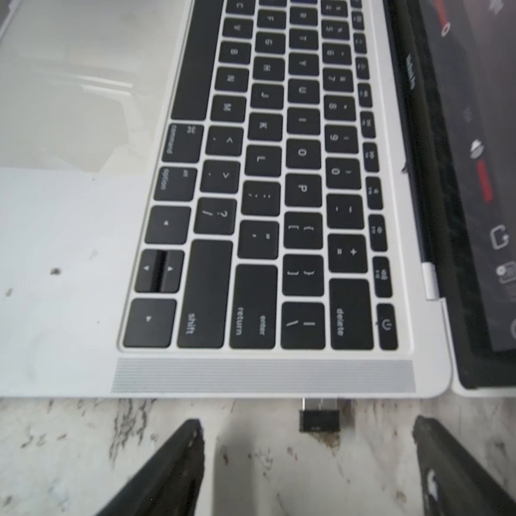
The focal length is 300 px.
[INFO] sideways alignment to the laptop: right by 2 centimetres
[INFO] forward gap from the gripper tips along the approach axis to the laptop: 7 centimetres
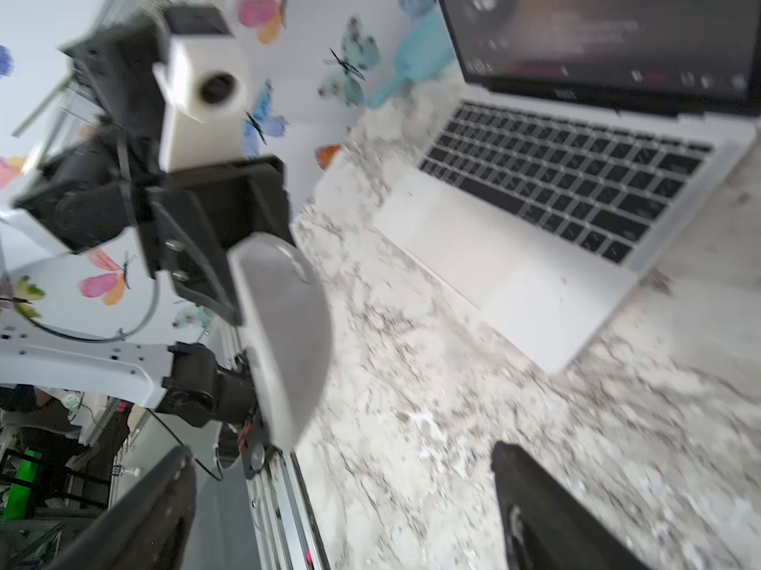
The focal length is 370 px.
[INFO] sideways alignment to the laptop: right by 22 centimetres
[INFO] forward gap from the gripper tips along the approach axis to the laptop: 27 centimetres
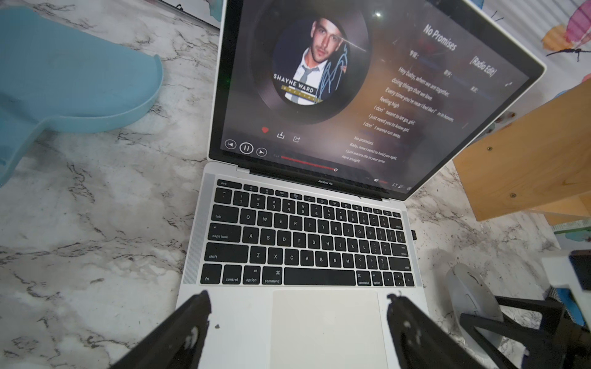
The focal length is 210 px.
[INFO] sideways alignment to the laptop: right by 6 centimetres
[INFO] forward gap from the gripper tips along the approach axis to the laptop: 15 centimetres
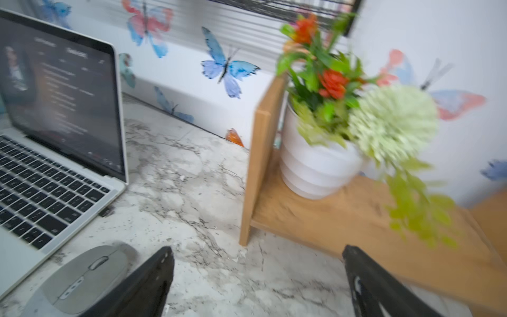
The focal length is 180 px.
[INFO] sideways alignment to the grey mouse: left by 21 centimetres
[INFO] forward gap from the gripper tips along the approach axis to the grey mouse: 7 centimetres
